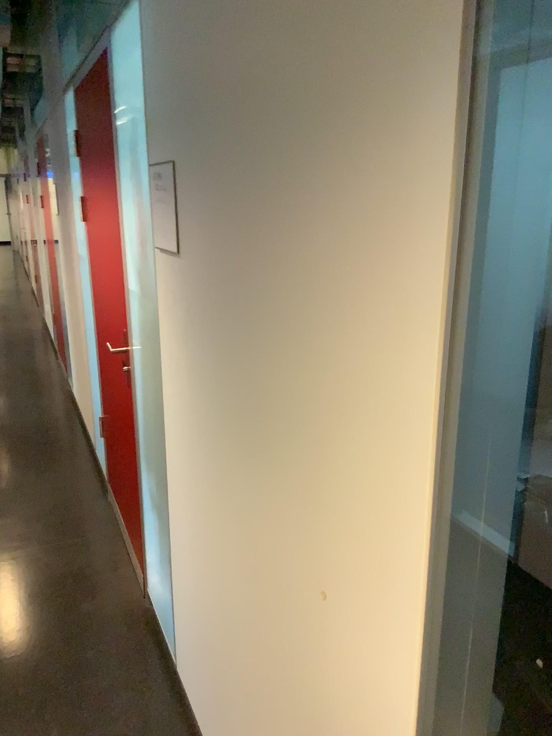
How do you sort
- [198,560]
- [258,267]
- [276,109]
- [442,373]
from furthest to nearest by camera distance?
1. [198,560]
2. [258,267]
3. [276,109]
4. [442,373]

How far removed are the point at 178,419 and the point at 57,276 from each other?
3383 millimetres

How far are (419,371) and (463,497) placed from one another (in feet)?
0.45

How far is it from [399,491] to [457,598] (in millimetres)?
128

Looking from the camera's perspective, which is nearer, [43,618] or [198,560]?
[198,560]

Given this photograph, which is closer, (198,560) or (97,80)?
(198,560)

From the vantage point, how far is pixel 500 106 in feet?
1.75

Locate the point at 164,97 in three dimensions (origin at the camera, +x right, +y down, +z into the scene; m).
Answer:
(-0.28, -0.65, 1.51)

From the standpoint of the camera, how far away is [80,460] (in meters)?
3.87

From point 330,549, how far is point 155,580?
1.65 metres

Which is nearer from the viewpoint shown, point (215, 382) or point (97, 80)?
point (215, 382)

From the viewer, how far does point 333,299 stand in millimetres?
788

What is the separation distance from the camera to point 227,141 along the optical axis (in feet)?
3.56

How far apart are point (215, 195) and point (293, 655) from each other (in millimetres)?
854

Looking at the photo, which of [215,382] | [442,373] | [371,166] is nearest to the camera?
[442,373]

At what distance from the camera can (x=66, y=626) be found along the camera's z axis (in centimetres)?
237

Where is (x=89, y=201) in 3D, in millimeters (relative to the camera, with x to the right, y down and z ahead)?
(-797, -681, 2617)

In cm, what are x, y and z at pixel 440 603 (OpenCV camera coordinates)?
(18, 26, 65)

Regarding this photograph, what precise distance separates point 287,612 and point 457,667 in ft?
1.37

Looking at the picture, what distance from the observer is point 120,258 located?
239 centimetres

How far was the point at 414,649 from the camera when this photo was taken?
0.70 m

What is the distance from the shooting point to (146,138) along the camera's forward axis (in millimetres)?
1695

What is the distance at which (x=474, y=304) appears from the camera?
0.57m
